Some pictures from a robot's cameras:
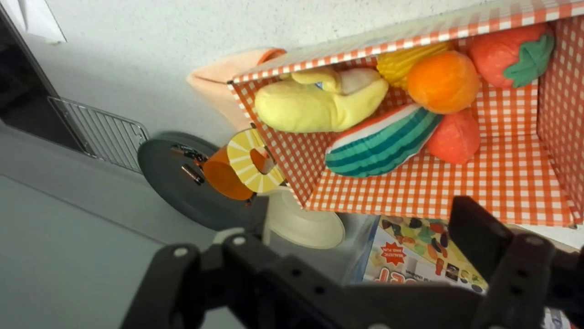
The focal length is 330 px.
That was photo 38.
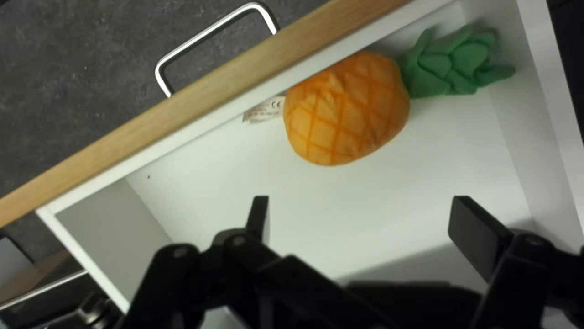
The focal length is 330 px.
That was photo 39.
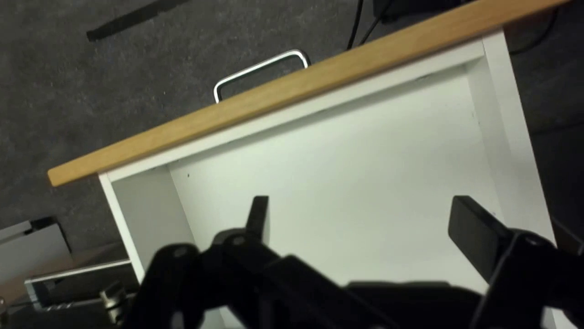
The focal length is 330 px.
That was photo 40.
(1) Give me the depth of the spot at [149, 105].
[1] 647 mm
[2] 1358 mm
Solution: 2
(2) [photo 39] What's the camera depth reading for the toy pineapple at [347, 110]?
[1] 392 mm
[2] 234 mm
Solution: 2
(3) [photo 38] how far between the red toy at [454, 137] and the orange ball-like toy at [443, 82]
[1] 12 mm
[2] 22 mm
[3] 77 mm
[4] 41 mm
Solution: 3
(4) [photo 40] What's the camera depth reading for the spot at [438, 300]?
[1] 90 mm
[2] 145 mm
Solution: 1
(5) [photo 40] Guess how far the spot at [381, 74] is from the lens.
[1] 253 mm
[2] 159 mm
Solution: 1
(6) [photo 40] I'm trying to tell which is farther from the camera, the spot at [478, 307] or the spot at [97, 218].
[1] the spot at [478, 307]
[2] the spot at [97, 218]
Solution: 2
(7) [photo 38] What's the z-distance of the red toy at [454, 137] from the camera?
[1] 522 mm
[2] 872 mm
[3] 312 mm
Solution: 3
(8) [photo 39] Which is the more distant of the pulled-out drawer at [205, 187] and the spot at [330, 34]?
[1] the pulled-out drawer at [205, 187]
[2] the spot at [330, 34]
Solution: 1
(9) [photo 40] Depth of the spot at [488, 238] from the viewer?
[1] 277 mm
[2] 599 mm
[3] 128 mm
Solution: 3
